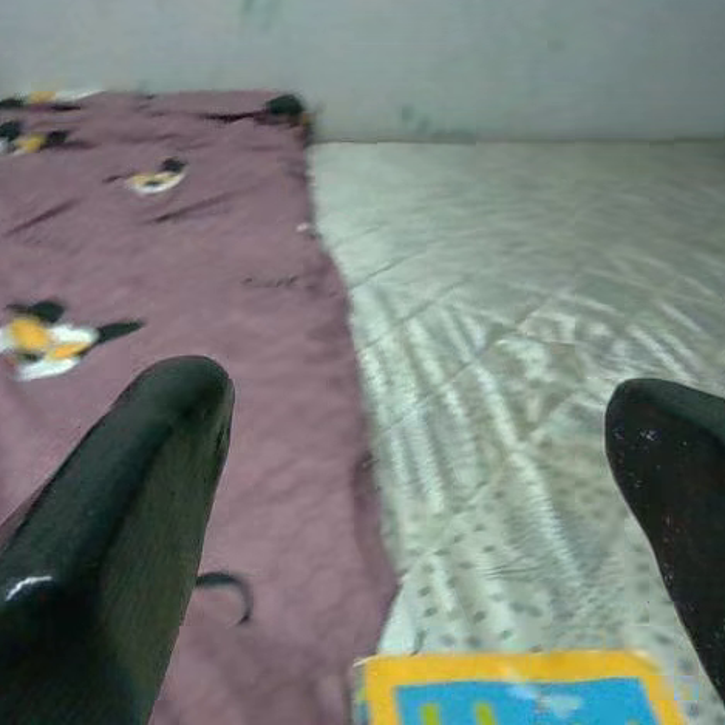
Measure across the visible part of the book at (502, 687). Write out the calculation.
Real span ≈ 16.4 cm
Endpoints: (357, 687), (670, 687)
Span in pixels = 670 - 357 = 313 px
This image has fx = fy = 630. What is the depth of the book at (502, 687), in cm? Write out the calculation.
Distance from the camera = focal length * real span / span in pixels = 630 * 16.4 / 313 = 33.0 cm
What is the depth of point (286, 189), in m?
0.908
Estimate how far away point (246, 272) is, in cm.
68.1
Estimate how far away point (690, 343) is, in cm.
64.1
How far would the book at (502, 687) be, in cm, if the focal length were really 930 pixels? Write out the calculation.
Distance from the camera = focal length * real span / span in pixels = 930 * 16.4 / 313 = 48.7 cm
